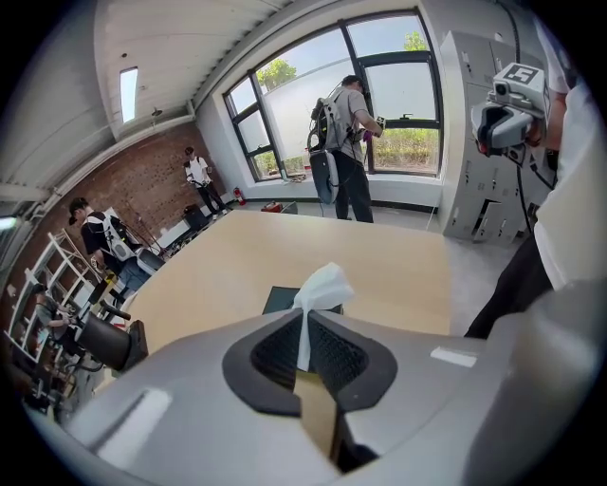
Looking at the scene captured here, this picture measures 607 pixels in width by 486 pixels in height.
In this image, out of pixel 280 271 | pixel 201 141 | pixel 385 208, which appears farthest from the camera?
pixel 201 141

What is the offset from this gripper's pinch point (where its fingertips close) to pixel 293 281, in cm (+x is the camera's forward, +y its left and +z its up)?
(21.4, 2.8, -4.1)

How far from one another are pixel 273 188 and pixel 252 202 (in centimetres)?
89.0

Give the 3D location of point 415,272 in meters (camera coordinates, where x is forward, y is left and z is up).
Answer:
(0.251, -0.238, -0.068)

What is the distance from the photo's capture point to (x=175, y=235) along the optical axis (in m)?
2.737

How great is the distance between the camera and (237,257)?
0.452 m

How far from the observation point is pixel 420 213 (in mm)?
1480

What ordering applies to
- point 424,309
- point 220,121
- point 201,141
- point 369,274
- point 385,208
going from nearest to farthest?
point 424,309, point 369,274, point 385,208, point 220,121, point 201,141

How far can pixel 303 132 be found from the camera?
1965 mm

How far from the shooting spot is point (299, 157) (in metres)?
2.299

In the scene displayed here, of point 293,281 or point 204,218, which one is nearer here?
point 293,281

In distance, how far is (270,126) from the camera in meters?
2.105

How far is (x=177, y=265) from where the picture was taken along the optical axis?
526 millimetres

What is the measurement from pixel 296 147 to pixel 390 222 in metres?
1.912

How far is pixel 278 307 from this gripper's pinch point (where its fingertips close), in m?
0.112

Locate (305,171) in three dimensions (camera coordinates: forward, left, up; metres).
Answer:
(2.161, -0.057, 1.112)

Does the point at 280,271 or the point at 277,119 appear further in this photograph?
the point at 277,119

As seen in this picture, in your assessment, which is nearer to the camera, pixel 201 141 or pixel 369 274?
pixel 369 274

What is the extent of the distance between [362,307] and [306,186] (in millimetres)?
2225

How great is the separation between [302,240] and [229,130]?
3.364m

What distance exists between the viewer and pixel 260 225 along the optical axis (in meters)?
0.582

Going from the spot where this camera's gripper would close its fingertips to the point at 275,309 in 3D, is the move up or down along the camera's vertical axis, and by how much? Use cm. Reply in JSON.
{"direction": "down", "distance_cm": 5.0}

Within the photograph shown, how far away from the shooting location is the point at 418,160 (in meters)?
1.438

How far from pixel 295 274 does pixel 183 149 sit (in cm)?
414.9

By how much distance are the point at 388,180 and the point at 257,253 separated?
1771 millimetres

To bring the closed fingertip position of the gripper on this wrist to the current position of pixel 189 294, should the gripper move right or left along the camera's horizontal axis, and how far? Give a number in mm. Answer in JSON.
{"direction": "left", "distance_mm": 365}

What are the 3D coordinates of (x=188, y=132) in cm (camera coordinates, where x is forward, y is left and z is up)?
(239.1, 274.4, 261.1)
